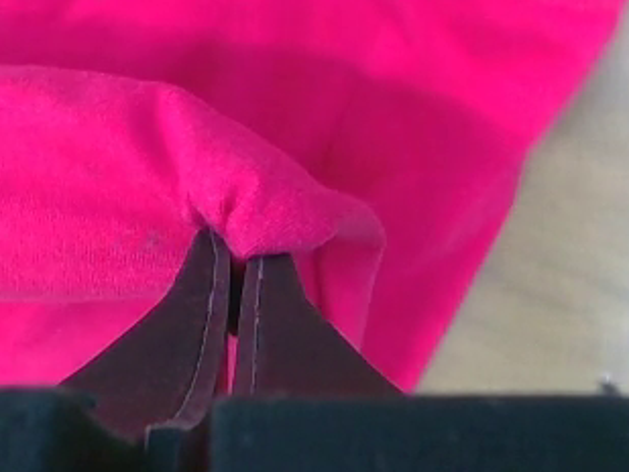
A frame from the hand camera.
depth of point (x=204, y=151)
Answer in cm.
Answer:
14.2
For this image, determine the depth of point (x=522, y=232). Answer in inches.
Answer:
9.0
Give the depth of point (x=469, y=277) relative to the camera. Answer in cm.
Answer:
23.1
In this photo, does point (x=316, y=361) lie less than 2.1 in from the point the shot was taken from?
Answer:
no
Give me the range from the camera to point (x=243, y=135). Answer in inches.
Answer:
5.6
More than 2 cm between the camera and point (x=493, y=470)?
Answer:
yes
